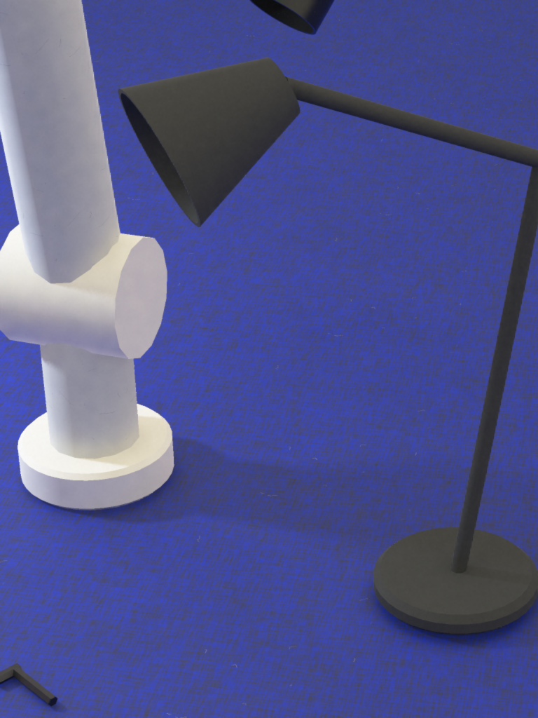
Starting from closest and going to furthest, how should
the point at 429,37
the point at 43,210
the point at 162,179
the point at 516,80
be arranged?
the point at 162,179, the point at 43,210, the point at 516,80, the point at 429,37

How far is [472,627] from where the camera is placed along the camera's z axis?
1.318m

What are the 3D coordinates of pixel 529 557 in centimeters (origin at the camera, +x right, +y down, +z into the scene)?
(19.7, 15.0, 138.4)

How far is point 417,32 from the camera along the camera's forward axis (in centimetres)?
252.7

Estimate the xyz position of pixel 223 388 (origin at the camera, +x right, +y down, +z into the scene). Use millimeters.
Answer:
(-41, 26, 1662)

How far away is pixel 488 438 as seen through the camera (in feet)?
4.323

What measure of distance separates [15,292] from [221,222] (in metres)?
0.582

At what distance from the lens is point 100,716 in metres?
1.260

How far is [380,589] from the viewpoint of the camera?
1356mm

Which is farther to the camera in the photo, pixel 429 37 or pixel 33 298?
pixel 429 37

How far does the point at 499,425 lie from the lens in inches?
62.49

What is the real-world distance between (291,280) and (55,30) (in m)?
0.607

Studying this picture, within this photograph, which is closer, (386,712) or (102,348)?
(386,712)

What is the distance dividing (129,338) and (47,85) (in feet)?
0.731

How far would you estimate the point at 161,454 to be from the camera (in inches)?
59.16

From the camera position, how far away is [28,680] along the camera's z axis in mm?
1287

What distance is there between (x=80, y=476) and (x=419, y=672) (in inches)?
13.38

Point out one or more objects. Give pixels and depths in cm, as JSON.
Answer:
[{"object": "hex key", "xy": [27, 682], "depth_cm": 128.6}]
